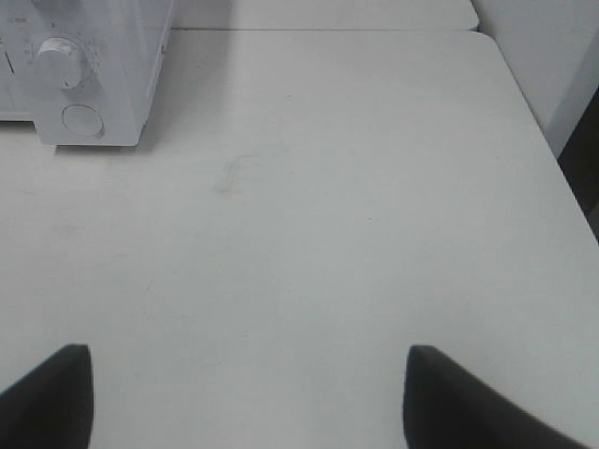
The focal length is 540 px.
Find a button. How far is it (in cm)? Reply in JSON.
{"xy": [82, 120], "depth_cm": 49.5}
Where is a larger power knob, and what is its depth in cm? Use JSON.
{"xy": [62, 64], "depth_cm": 43.3}
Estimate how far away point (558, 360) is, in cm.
38.2
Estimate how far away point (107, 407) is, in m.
0.36
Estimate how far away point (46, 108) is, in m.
0.49
